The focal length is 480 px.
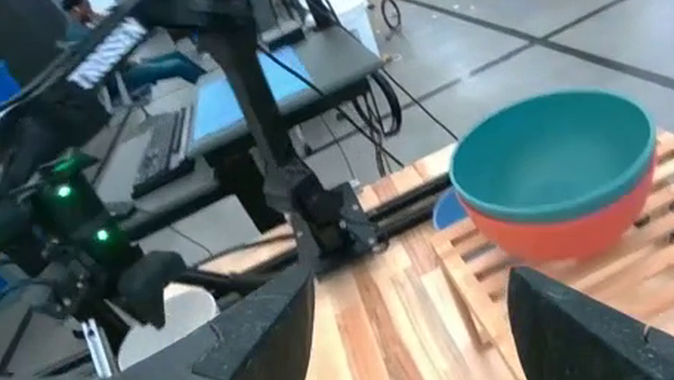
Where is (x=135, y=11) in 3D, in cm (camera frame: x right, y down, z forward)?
(-21.0, -18.7, 52.1)

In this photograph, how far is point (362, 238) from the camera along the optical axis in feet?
2.432

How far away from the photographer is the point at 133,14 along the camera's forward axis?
52.1cm

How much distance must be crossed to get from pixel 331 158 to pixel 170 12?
6.762ft

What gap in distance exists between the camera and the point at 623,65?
7.522 feet

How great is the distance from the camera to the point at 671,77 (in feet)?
6.767

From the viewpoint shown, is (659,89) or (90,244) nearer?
(90,244)

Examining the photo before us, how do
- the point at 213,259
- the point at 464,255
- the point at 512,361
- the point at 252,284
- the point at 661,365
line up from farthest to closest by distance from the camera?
the point at 213,259 → the point at 252,284 → the point at 464,255 → the point at 512,361 → the point at 661,365

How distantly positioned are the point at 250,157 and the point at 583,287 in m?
0.808

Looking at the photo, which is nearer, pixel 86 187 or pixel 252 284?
pixel 86 187

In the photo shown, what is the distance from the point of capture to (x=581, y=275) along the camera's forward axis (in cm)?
35.4

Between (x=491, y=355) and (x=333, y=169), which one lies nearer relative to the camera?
(x=491, y=355)

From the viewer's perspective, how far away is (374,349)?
0.598 metres

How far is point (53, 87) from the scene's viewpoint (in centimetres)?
47.2

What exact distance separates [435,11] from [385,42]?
588 mm

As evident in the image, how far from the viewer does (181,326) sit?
27.62 inches

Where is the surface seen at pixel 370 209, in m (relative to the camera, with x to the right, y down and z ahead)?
(0.058, 0.033, 0.814)

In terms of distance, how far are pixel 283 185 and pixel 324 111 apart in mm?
379

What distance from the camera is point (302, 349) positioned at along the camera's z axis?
9.3 centimetres

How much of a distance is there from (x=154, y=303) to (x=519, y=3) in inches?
141.85

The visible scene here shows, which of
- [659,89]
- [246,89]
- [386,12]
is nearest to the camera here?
[246,89]

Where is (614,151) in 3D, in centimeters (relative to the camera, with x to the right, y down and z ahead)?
(22.5, -3.1, 37.4)

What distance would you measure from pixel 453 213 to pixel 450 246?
0.204 meters
